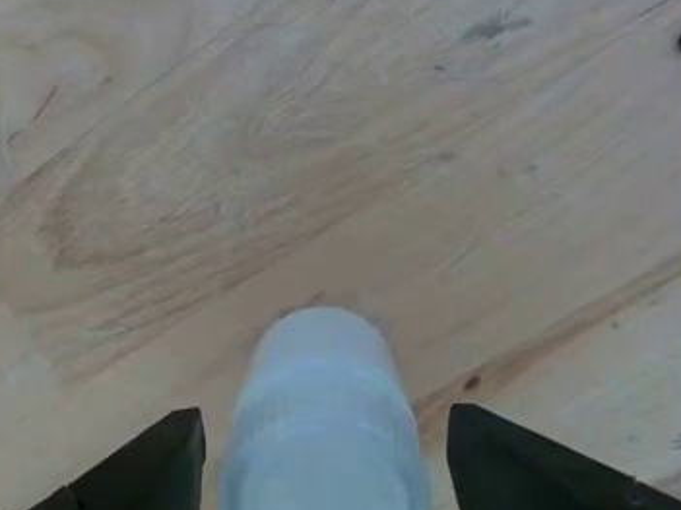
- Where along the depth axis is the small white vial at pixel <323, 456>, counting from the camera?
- About 97 mm.
